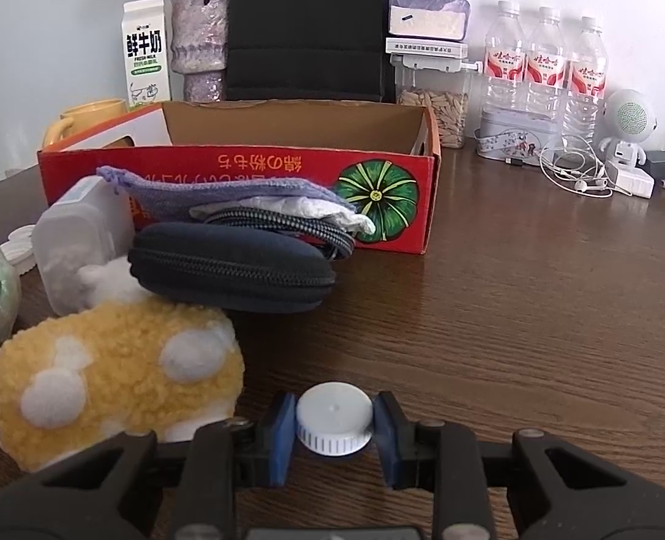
Which lies at a shorter distance from the camera: the point at (166, 138) or the point at (257, 67)? Reply in plain English.

Comparing how far the point at (166, 138) and the point at (257, 67) are from the camera, the nearer is the point at (166, 138).

Report the point-to-point distance between the point at (257, 67) and the point at (4, 482). Reply in plain English.

The real-world distance between the point at (257, 67) and the point at (4, 482) is approximately 25.5 inches.

How far into the scene is the point at (297, 75), counting from the camera? Reply in plain English.

In camera coordinates, the point at (297, 75) has a depth of 24.8 inches.

The point at (4, 482) farther than the point at (476, 466) by? Reply in plain English.

The front-to-back separation from the point at (476, 466) back to the point at (4, 482) is 2.4 inches.

how far away is the point at (476, 466) from the point at (166, 138)
Reply in plain English.

From the point at (166, 138) to the point at (476, 466) it is 21.5 inches.

How far away does the point at (611, 414) sit from the point where this was shot? Reply in plain English.

The range from the camera to the point at (611, 414) is 7.1 inches.

